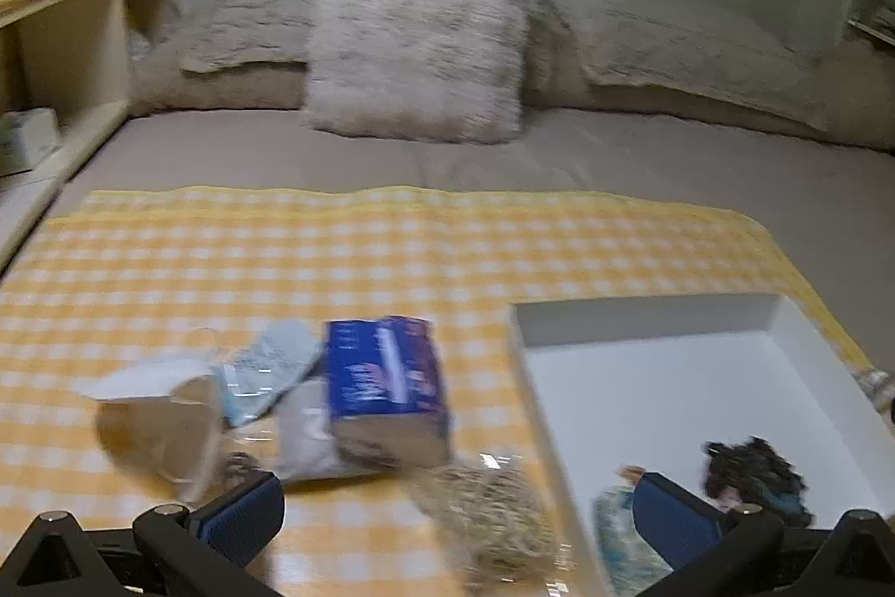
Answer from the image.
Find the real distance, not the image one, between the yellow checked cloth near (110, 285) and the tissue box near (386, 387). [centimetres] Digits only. 34.4
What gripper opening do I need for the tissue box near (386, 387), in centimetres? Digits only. 7.7
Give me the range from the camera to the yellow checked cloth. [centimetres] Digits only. 45.8
